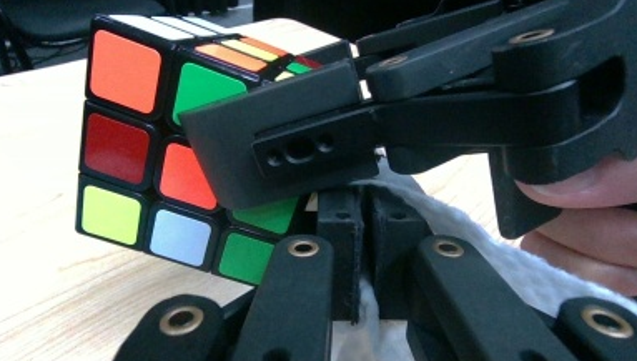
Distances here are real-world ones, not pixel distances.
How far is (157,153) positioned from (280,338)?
0.271 ft

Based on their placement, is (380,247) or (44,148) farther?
(44,148)

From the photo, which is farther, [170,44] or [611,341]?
[170,44]

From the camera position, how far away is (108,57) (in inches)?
4.24

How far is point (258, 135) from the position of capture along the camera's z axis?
9.7 centimetres

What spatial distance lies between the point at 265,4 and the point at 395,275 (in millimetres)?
1440

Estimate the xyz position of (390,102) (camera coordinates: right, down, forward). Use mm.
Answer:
(14, -15, 68)

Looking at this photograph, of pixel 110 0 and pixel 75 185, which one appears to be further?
pixel 110 0

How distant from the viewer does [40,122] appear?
0.29m

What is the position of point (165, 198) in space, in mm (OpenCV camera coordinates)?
(-53, 6, 125)

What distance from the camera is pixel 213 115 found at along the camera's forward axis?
97 mm

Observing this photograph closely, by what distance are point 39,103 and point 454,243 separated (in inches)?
14.15

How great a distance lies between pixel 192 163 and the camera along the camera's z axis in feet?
0.39

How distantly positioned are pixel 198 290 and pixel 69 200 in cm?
11.2

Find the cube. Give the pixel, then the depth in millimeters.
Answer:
(147, 155), 119 millimeters

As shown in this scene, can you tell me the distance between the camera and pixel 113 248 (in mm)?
208

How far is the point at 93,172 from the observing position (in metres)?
0.12

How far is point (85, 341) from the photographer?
0.17 metres
